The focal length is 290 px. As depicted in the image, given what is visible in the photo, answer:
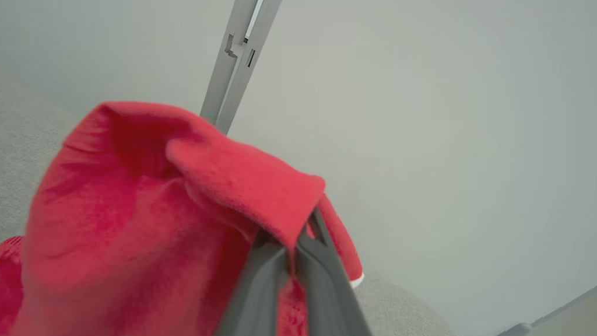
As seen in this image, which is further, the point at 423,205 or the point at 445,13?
the point at 423,205

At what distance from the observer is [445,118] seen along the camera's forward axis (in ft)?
1.88

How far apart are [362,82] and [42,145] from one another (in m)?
0.51

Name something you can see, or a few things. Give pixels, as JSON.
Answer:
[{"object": "cloth", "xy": [258, 192]}]

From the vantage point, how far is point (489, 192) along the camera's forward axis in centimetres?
62.6

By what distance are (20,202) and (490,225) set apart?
810 millimetres

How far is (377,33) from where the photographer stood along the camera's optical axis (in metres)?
0.53

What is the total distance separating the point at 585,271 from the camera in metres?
0.68

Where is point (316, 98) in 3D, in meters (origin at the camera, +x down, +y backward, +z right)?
(-0.139, -0.595, 0.036)

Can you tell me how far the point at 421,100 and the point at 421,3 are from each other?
16.5cm

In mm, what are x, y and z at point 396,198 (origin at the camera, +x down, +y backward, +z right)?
(71, -666, 221)

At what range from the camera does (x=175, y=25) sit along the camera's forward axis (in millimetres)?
578

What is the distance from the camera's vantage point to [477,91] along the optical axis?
54.5cm

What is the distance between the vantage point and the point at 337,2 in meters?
0.52

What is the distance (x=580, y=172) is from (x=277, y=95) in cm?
62.1

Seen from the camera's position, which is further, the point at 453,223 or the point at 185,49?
the point at 453,223

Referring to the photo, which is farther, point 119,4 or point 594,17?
point 119,4

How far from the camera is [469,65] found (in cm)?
53.0
